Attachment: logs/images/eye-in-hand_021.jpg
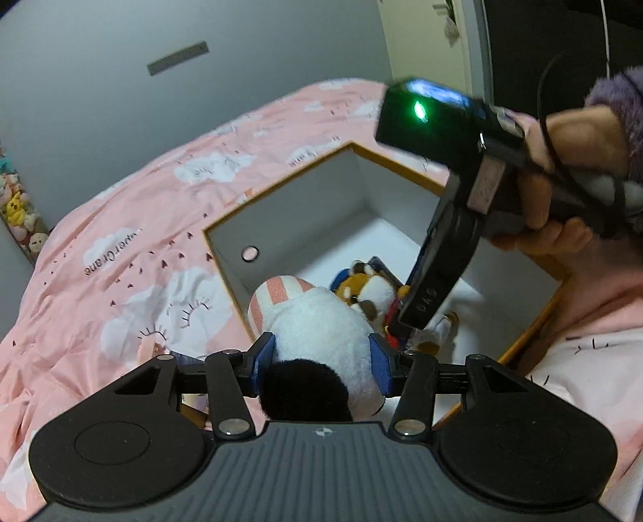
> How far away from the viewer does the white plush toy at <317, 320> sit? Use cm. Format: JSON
{"result_cm": 15.2}
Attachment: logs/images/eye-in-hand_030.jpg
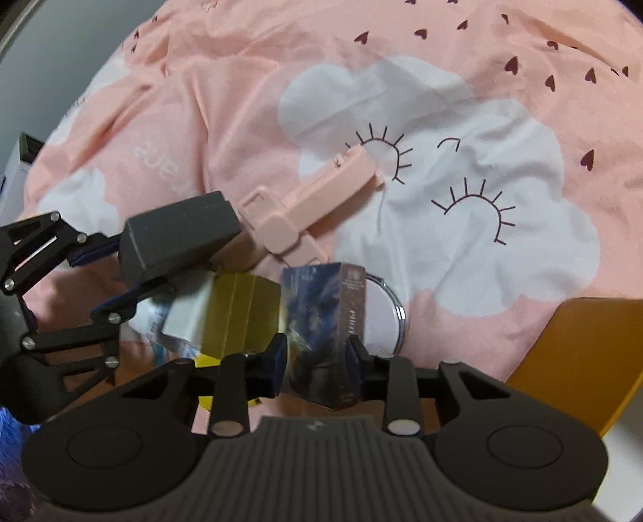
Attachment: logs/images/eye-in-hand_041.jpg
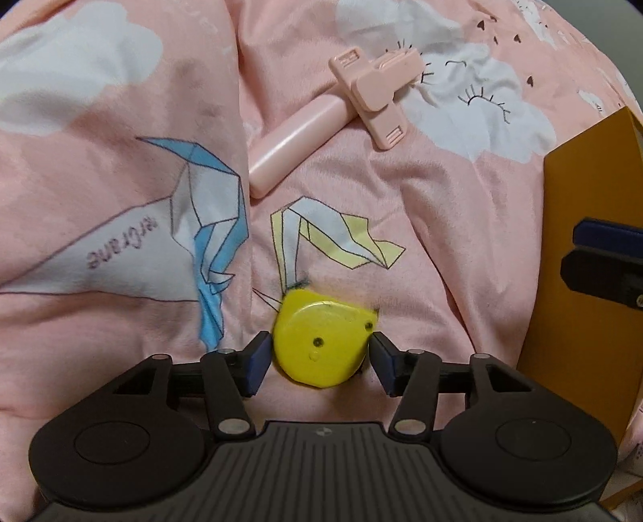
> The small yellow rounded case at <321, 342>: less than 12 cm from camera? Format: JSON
{"result": false}
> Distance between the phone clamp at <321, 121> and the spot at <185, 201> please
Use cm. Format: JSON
{"result_cm": 10.3}
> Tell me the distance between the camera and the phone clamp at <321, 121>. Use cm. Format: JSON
{"result_cm": 17.2}
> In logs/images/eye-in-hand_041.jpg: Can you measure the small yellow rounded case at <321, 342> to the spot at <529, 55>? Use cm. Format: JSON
{"result_cm": 39.9}
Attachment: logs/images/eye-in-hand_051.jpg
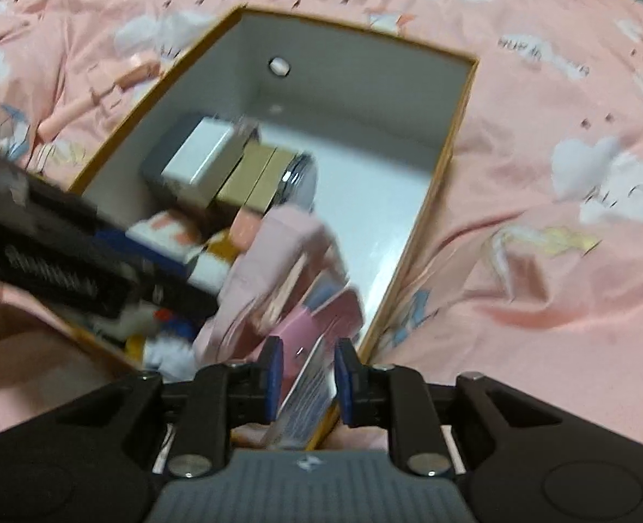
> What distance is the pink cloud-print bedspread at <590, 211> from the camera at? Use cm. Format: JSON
{"result_cm": 32.3}
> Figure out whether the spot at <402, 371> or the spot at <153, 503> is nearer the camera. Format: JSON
{"result": "spot at <153, 503>"}
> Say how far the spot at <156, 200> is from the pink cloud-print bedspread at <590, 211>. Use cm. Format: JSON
{"result_cm": 38.8}
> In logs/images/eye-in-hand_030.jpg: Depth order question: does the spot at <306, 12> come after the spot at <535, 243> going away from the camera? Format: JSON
{"result": true}
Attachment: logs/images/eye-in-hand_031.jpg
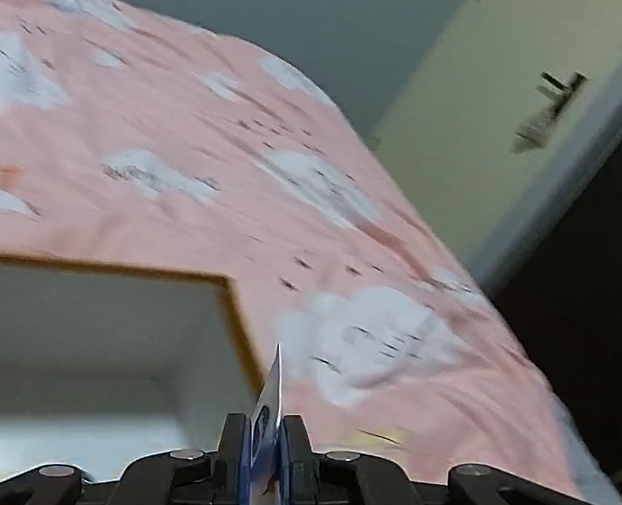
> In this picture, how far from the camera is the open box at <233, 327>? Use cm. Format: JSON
{"result_cm": 36.8}
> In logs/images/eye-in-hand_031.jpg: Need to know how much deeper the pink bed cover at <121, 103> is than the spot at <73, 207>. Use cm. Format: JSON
{"result_cm": 34.6}
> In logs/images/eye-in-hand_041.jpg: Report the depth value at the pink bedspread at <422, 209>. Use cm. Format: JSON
{"result_cm": 19.2}
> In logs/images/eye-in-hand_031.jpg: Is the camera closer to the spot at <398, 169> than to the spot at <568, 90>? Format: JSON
{"result": false}
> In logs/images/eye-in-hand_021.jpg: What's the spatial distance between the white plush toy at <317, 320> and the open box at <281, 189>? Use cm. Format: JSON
{"result_cm": 23.1}
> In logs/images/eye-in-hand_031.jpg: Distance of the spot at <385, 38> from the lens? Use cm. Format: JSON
{"result_cm": 248.7}
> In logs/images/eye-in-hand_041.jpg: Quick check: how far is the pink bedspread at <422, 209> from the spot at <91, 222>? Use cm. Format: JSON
{"result_cm": 18.5}
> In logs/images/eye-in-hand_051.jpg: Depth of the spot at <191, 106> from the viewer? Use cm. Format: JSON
{"result_cm": 32.5}
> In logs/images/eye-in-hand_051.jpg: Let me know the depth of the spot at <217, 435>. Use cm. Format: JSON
{"result_cm": 6.5}
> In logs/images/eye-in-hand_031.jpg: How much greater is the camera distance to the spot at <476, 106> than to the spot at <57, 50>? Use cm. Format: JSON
{"result_cm": 151.8}
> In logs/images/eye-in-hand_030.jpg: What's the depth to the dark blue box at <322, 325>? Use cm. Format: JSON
{"result_cm": 17.0}
